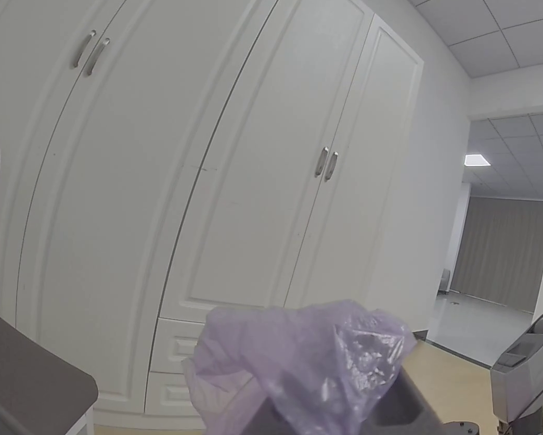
the depth at point (460, 343)? Tell me briefly.
Point (460, 343) appears at a camera distance of 2196mm.

How far is point (362, 109) away from point (460, 343)? Tell me briefly.
The distance separating point (362, 109) and point (460, 343) is roughly 2638mm.

Distance of point (107, 96) relative to point (516, 178)? Tell me briefly.
A straight line from point (516, 178) to point (107, 96) would be 6342mm long.

i need the depth for point (222, 258)
Tell me briefly.
Measured from the camera, point (222, 258) is 830mm away.

Is point (107, 96) more remote from the camera than point (362, 109)? (yes/no)
no

From where the camera stands, is point (516, 178) or point (154, 47) closer? Tell me briefly.
Measured from the camera, the closer of point (516, 178) and point (154, 47) is point (154, 47).

